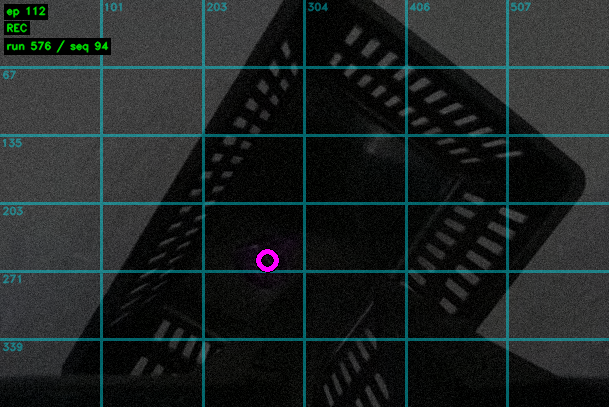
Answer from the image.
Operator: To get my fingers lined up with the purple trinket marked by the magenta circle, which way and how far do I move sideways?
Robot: left by 1 in
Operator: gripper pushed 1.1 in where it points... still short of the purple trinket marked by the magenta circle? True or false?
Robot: true
